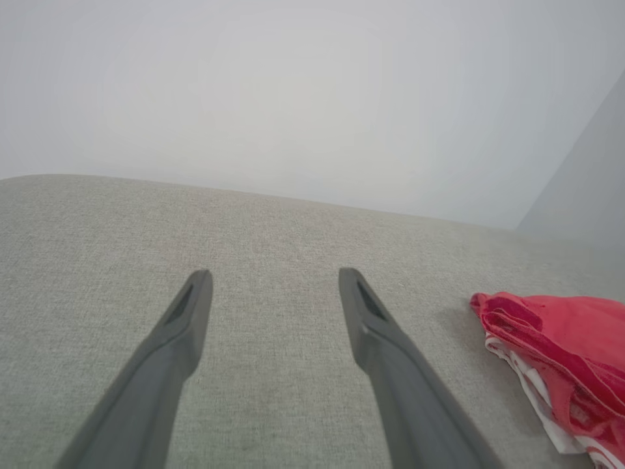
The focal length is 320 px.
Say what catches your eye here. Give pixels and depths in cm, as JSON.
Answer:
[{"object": "garment", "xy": [594, 352], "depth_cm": 23.0}]

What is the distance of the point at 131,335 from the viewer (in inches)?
8.00

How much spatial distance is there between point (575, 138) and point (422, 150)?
341 mm

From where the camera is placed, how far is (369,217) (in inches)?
16.70

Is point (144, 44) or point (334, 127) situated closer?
point (144, 44)

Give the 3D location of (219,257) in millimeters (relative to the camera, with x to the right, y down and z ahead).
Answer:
(-86, 20, 284)

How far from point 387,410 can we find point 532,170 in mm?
814

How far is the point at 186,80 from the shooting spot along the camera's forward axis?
48.9 cm

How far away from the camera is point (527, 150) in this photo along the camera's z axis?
68.8 centimetres

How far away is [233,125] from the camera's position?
1.790 ft

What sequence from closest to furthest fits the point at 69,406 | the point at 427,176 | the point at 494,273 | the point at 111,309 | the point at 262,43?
1. the point at 69,406
2. the point at 111,309
3. the point at 494,273
4. the point at 262,43
5. the point at 427,176

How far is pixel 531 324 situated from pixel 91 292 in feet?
1.076

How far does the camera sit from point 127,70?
464 millimetres

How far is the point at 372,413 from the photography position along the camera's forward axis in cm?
20.4

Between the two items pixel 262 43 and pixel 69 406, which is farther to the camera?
pixel 262 43

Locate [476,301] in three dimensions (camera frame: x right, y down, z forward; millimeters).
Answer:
(146, 60, 300)

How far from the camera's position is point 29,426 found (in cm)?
14.9

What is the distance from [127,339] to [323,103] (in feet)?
1.591
